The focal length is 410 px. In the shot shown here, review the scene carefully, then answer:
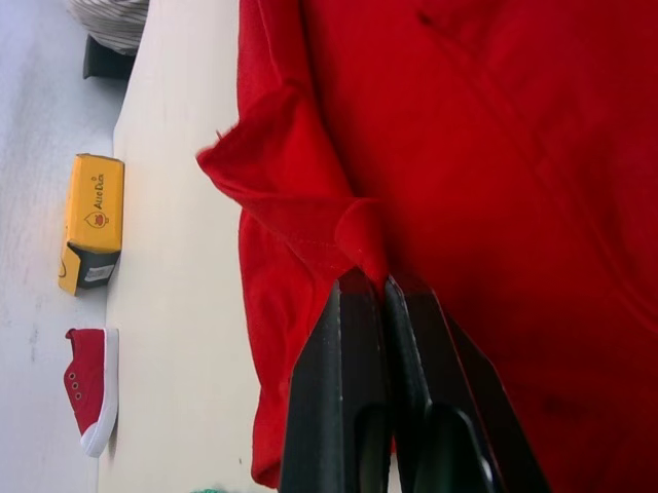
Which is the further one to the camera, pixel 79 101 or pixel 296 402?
pixel 79 101

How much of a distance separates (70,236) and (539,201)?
680mm

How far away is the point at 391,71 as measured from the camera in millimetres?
129

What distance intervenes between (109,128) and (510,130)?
3.281ft

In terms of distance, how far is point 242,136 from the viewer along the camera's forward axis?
0.509 ft

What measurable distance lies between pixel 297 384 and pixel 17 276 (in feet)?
2.607

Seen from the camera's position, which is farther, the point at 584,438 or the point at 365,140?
the point at 365,140

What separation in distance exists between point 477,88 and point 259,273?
4.26 inches

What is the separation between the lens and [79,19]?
0.924m

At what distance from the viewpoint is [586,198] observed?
8.4 cm

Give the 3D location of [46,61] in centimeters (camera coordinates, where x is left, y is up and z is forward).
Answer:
(63.4, 41.5, 90.3)

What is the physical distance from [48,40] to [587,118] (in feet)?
3.913

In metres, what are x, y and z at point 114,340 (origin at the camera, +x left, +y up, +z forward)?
(0.299, -0.133, 0.564)

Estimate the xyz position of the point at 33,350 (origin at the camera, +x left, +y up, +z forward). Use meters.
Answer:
(0.462, -0.165, 0.628)

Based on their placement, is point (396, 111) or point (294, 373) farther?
point (396, 111)

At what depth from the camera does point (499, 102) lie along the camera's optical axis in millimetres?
100

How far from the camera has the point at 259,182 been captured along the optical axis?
150mm

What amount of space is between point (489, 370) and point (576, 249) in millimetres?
37

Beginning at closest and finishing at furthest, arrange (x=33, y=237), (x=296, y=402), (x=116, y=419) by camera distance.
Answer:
(x=296, y=402) < (x=116, y=419) < (x=33, y=237)

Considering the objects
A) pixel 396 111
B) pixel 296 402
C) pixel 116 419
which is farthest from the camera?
pixel 116 419

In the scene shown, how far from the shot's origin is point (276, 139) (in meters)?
0.152

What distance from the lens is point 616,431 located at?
77mm

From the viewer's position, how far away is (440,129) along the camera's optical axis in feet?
0.363
